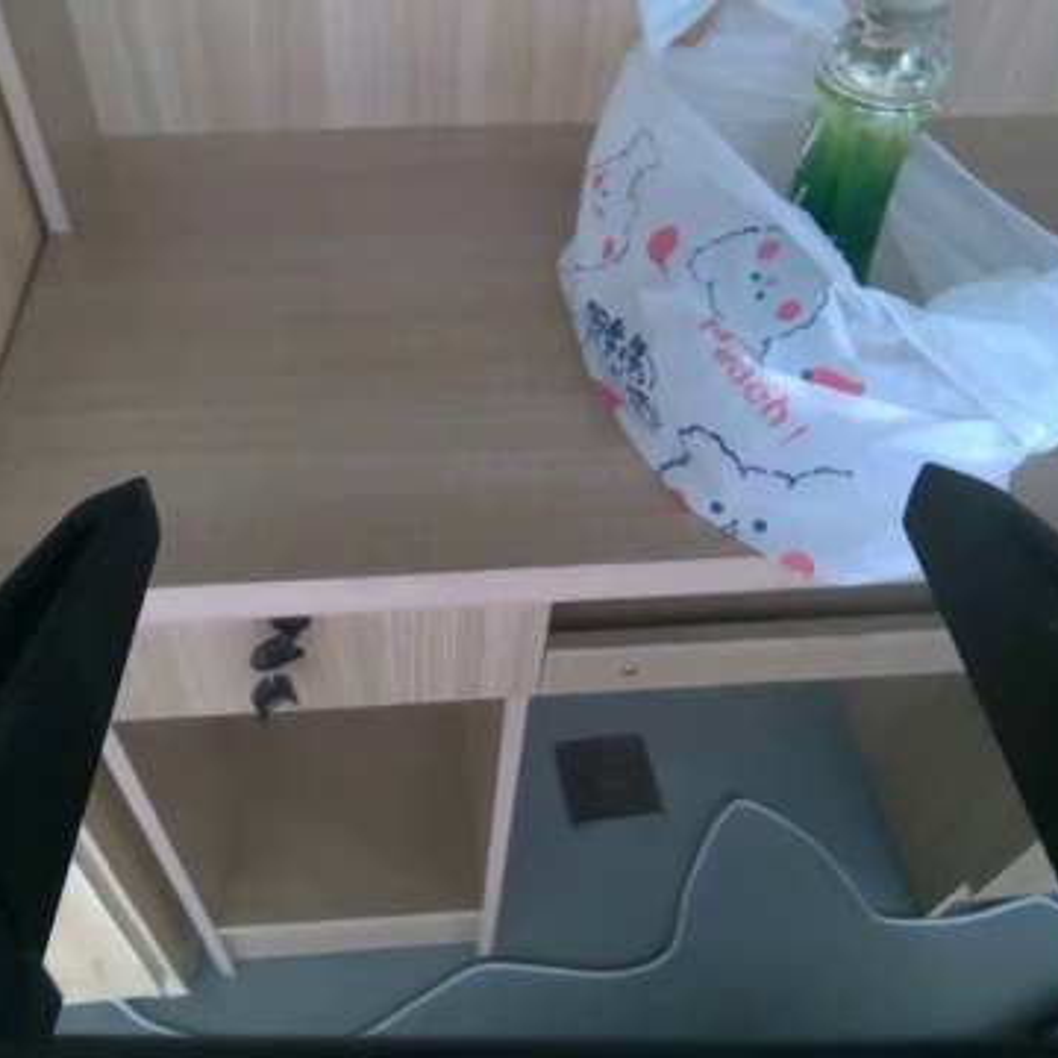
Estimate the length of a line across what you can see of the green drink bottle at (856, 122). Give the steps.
Real size ≈ 5.4 cm
Edge pixels: (812, 106), (911, 144)
Size in pixels = √((911 - 812)² + (144 - 106)²) = 106 px
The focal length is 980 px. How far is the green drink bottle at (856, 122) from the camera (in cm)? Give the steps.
Distance from the camera = focal length · real size / size in pixels = 980 · 5.4 / 106 = 49.9 cm
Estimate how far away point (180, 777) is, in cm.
82.7
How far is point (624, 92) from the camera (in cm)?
55.7
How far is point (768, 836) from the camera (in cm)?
111.6
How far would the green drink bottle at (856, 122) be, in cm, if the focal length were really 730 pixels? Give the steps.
Distance from the camera = focal length · real size / size in pixels = 730 · 5.4 / 106 = 37.2 cm
